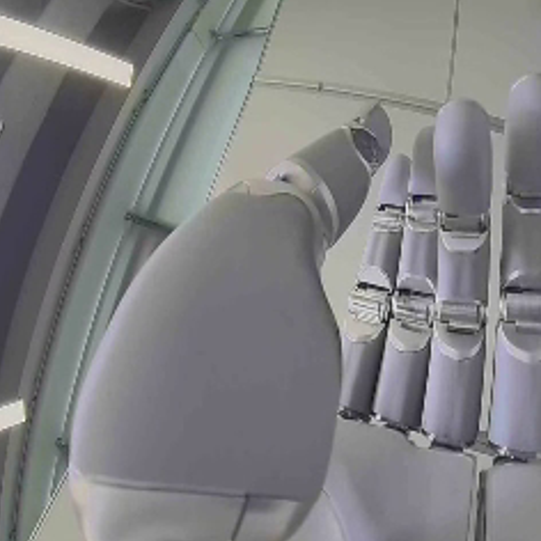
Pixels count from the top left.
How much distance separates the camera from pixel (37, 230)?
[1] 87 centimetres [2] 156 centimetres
2
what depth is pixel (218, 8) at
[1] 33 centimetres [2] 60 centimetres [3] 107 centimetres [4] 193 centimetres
4
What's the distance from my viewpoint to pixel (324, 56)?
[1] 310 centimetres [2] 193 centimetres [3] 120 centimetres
3
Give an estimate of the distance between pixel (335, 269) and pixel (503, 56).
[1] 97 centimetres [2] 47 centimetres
1
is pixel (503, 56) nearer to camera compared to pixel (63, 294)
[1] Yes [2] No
1
